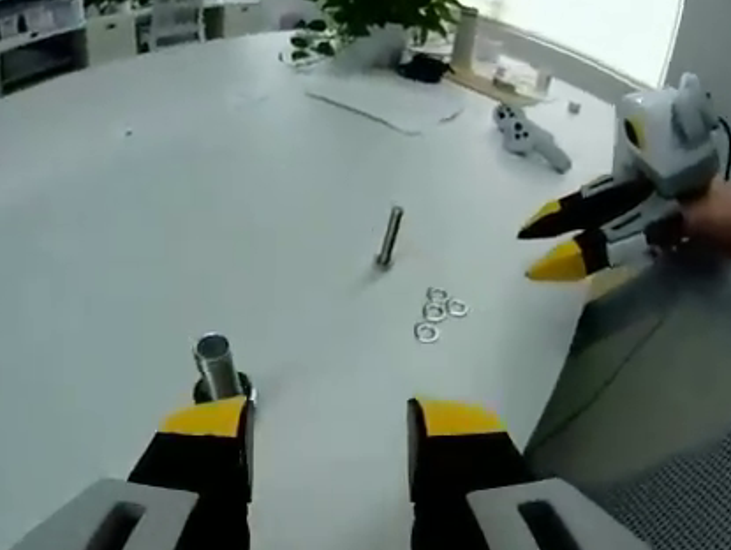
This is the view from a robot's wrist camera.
depth of the surface at x=437, y=348: 275 mm.
measured distance the surface at x=529, y=397 to the surface at x=147, y=393: 268 mm.
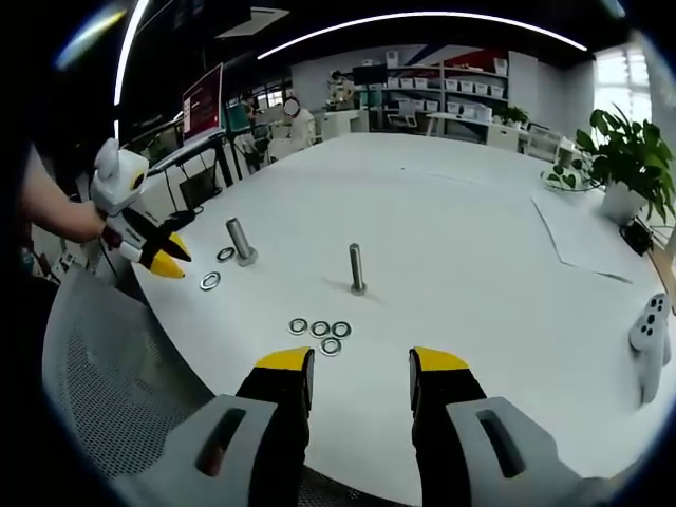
depth of the surface at x=457, y=245: 286 mm.
measured distance the surface at x=287, y=356 to the surface at x=457, y=245: 267 mm.
